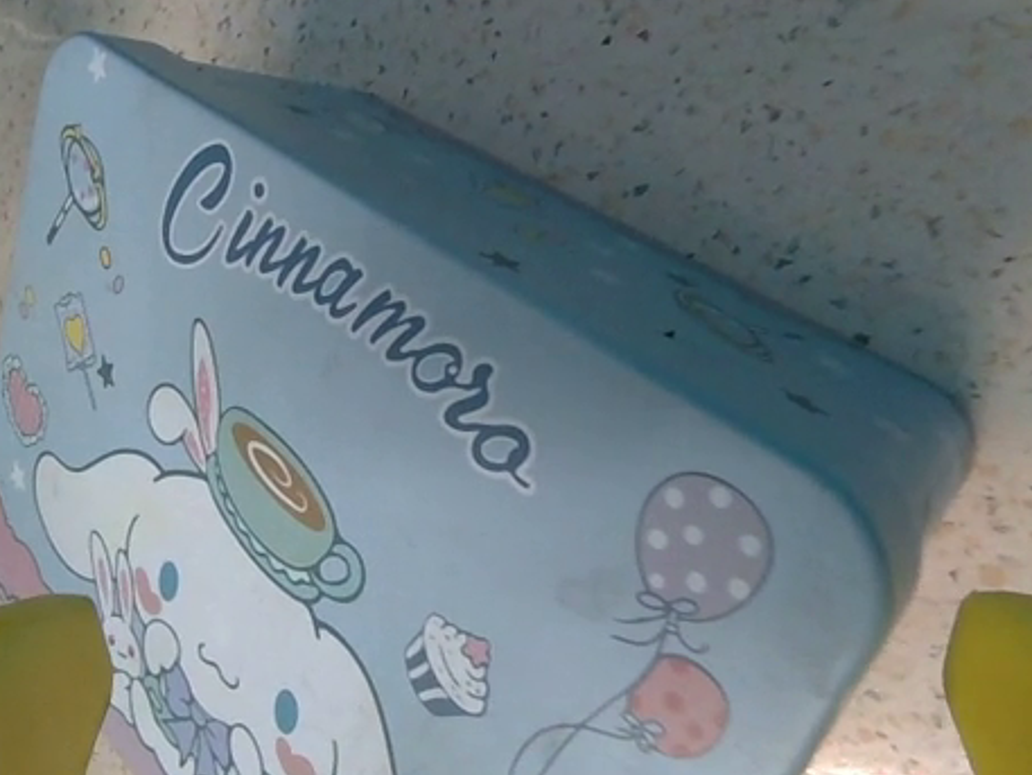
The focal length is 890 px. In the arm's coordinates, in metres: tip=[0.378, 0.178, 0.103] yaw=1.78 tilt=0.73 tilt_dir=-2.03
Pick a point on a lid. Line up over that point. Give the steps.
Lid: pixel (466, 439)
Going straight down, the gripper lands at: (600, 593)
Error right in the image ≈ -0.019 m
Error up in the image ≈ 0.017 m
Image right, in the arm's axes = (cos(yaw), sin(yaw)) = (cos(1.78), sin(1.78)) = (-0.208, 0.978)
Image up, in the arm's axes = (-sin(yaw), cos(yaw)) = (-0.978, -0.208)
Move = error right · image right + error up · image up = -0.019 · (-0.208, 0.978) + 0.017 · (-0.978, -0.208) = (-0.013, -0.022) m
Goal = tip + move = (0.378, 0.178) + (-0.013, -0.022) = (0.365, 0.156) m
Length of the move = √((-0.013)² + (-0.022)²) = 0.026 m
Lined up before moving (within 0.02 m)? 0.026 ≥ 0.02, so no
